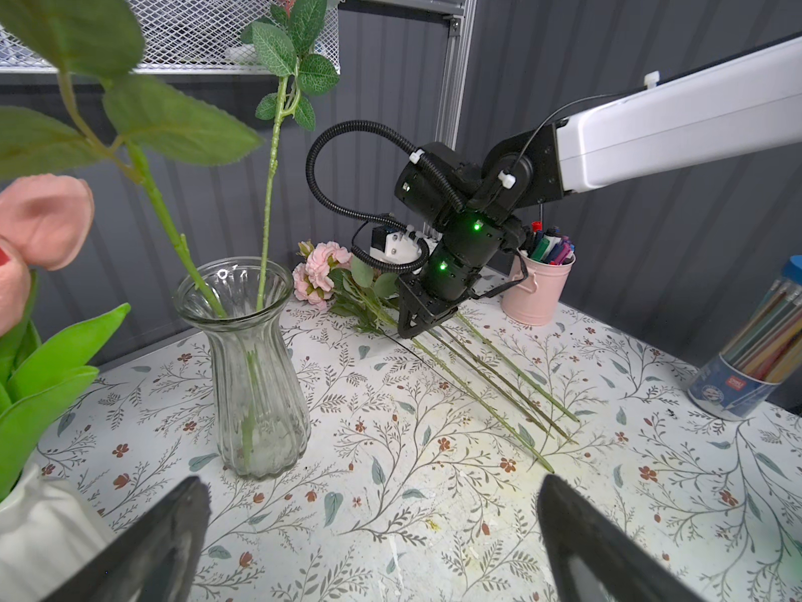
<question>If only the right half of the picture were kept, would the ruffled pale pink bloom near column 46, row 230 be cropped out?</question>
<answer>yes</answer>
<question>Were the white vase near column 29, row 544 moved across to the gripper's other side, would it appear left of the gripper in the image?</question>
<answer>no</answer>
